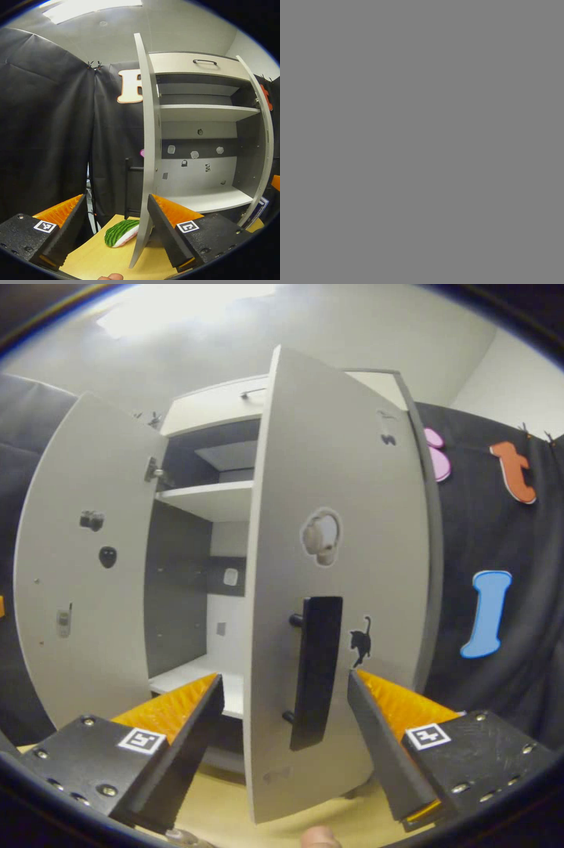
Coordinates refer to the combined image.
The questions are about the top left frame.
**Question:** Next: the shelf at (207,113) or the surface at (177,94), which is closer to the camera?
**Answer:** The shelf at (207,113).

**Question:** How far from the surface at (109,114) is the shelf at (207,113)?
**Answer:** Approximately 59.4 centimetres.

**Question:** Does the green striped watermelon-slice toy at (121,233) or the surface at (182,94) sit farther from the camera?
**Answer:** The surface at (182,94).

